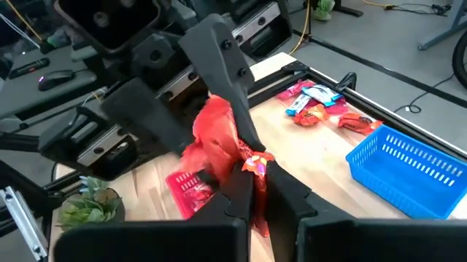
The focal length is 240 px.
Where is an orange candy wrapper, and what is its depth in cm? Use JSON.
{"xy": [315, 113], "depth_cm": 55.3}
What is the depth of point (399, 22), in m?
2.49
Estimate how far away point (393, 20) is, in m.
2.56
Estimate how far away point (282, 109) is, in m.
0.62
